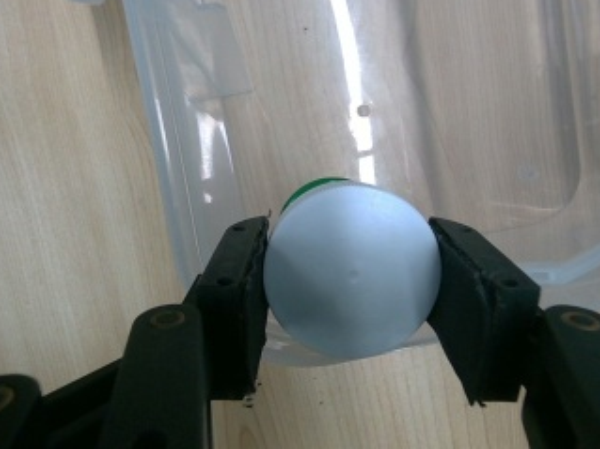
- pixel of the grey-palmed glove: not found
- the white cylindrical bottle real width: 3.9 centimetres
